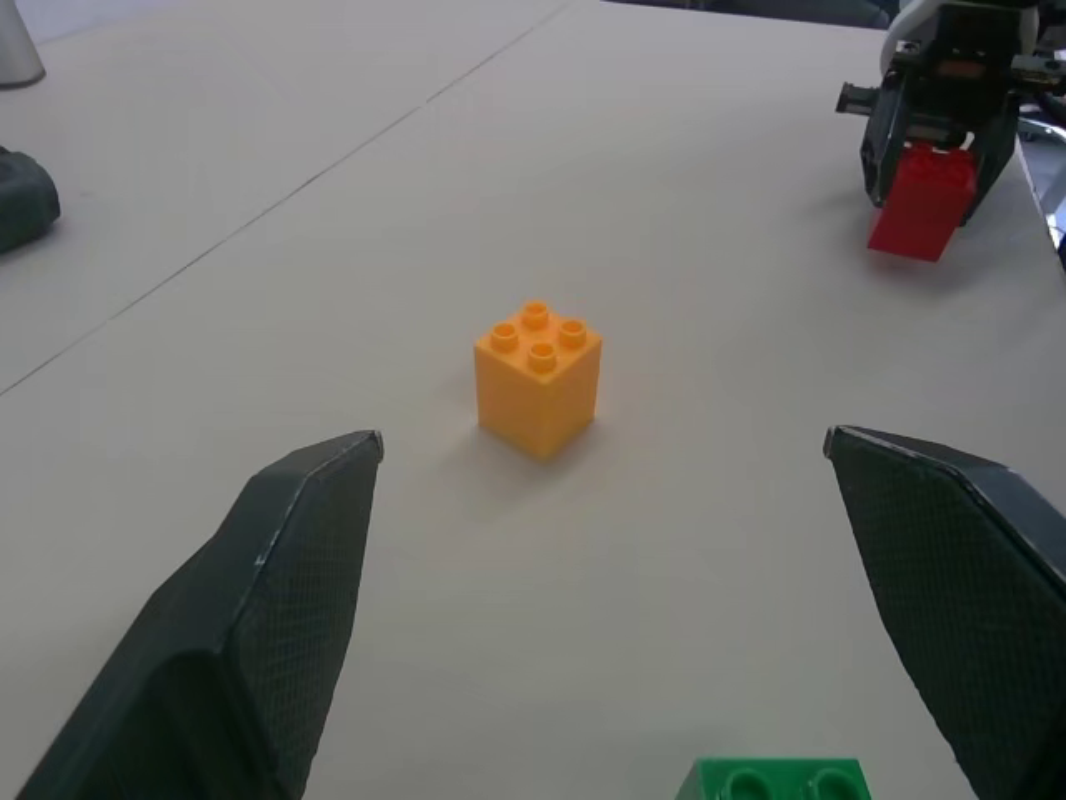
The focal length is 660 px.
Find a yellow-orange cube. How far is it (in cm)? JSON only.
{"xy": [538, 357], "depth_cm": 20.0}
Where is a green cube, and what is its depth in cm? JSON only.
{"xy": [820, 770], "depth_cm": 12.2}
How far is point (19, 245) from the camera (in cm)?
32.4
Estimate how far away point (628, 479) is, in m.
0.214
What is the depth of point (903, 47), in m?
0.315
